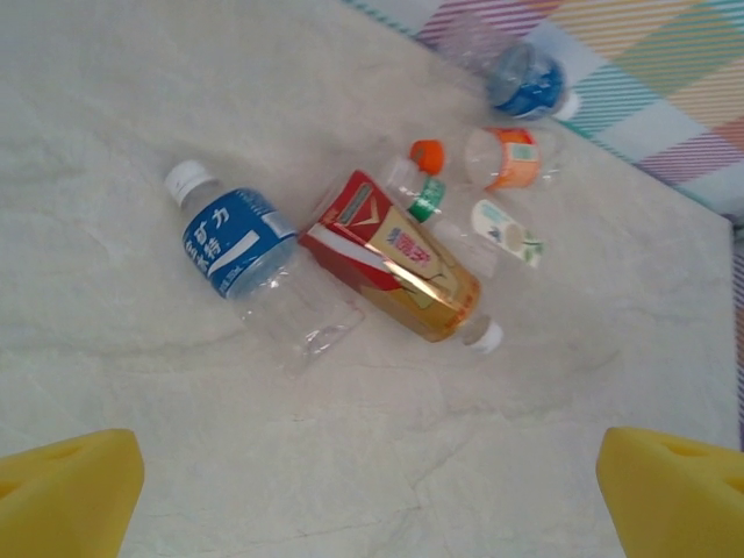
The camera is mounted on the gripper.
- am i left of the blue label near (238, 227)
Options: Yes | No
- No
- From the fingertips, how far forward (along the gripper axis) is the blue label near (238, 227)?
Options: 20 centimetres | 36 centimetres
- 20 centimetres
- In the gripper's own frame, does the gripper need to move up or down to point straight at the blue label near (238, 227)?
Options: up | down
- down
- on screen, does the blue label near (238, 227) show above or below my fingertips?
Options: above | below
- above
